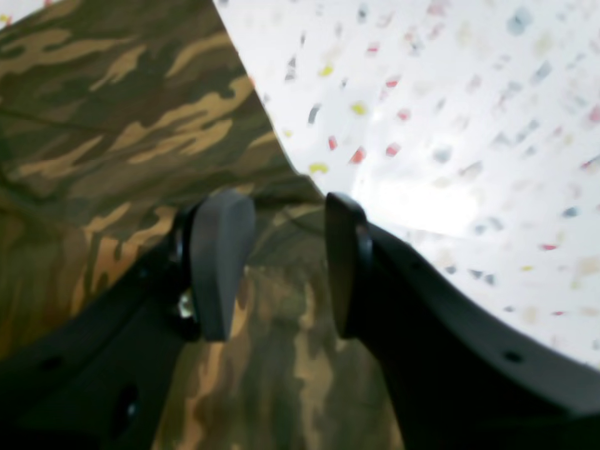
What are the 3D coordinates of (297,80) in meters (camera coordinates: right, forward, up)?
(-0.002, 0.222, 0.093)

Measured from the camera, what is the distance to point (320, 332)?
211 mm

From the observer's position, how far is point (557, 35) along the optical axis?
0.25m

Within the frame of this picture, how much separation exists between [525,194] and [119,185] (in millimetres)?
263

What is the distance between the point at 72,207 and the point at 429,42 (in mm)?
255

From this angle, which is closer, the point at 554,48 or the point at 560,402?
the point at 560,402

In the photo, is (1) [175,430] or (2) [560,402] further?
(1) [175,430]

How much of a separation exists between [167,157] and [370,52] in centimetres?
14.8

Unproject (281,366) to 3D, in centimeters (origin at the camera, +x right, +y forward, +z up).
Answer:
(-1.2, 20.8, -8.6)

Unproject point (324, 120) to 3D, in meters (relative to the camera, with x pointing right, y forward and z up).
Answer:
(0.015, 0.223, 0.067)

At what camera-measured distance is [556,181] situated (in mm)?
239

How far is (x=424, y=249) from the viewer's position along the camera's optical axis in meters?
0.22

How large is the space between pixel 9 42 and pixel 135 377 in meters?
0.25

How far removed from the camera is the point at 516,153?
9.32 inches

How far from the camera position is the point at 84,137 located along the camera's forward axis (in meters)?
0.21

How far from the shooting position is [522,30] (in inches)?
9.63

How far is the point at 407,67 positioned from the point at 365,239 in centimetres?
18.9

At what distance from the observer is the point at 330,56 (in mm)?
225

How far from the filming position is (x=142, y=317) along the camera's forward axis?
0.07 metres

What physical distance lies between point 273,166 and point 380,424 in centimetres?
17.2

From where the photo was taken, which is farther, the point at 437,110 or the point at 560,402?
the point at 437,110
